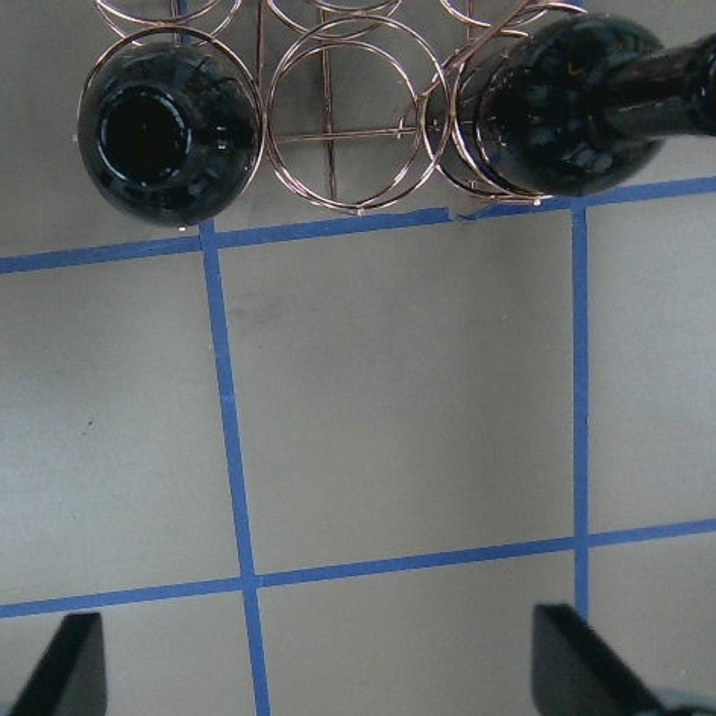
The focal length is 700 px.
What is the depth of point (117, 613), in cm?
49.8
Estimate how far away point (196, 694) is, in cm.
51.4
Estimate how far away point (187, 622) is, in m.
0.501
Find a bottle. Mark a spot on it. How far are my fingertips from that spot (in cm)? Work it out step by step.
Where the fingertips would meet: at (314, 623), depth: about 16.0 cm
Bottle: at (169, 135), depth: about 18.7 cm
Forward = object depth - fingertip depth = 18.7 - 16.0 = 2.7 cm
Right of the fingertips: about -3.7 cm
Down from the fingertips: about -12.0 cm
Distance = sqrt(forward^2 + right^2 + down^2) = sqrt(2.7^2 + (-3.7)^2 + (-12.0)^2) = 12.8 cm
